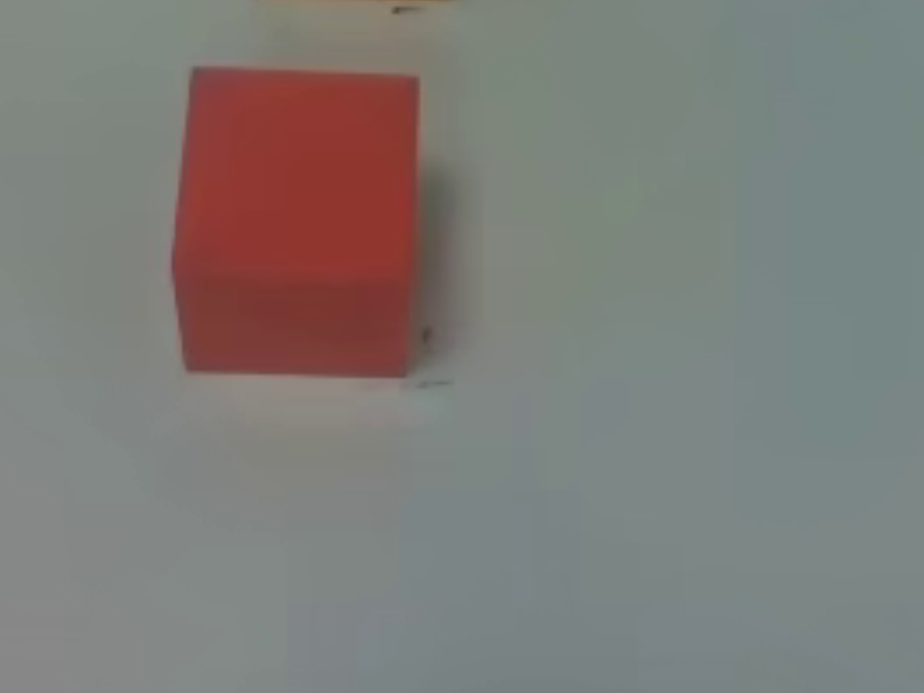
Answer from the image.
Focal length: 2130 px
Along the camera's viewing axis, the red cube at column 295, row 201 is 14.3 inches out.
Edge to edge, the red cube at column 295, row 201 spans 1.6 inches.
